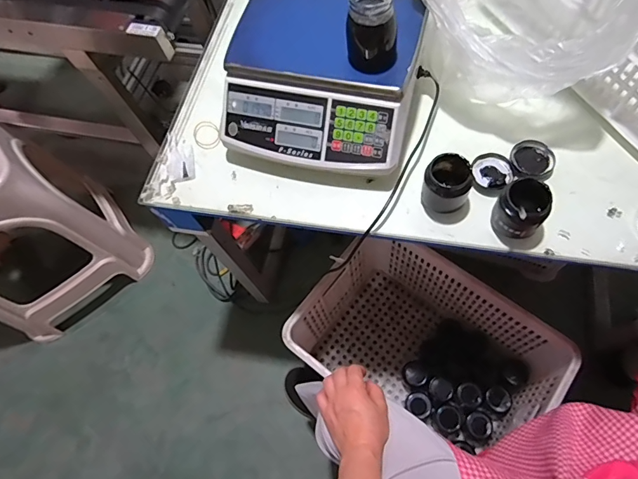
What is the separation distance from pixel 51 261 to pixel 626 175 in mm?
1674

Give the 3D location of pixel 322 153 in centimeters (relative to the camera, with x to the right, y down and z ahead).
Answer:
(0.7, -12.7, 61.0)

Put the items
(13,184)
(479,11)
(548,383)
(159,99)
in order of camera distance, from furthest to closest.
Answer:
(159,99) → (13,184) → (548,383) → (479,11)

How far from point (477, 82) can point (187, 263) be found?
1.010 meters

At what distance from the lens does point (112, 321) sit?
1.257 meters

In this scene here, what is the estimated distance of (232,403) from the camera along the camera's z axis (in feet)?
3.735

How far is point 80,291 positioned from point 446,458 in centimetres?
111.8

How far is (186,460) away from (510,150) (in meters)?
1.052

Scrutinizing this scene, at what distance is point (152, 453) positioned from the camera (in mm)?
1101

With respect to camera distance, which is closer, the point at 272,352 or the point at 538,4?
the point at 538,4

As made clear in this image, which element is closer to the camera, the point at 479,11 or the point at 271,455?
the point at 479,11

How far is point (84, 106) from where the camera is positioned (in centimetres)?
173.4

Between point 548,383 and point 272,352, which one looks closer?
point 548,383

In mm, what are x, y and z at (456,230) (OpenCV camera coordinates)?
(202, -13, 588)

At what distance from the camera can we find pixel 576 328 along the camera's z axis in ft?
3.613

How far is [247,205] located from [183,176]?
12.2cm

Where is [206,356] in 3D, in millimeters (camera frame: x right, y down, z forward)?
(-310, 329, 1196)

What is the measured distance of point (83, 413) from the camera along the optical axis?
3.833ft

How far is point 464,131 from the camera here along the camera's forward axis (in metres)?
0.660

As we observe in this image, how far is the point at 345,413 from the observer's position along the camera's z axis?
56.6 cm

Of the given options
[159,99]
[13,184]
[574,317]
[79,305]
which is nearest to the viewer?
[13,184]

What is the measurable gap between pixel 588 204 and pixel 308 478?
903 millimetres

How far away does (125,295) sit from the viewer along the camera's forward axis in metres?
1.298
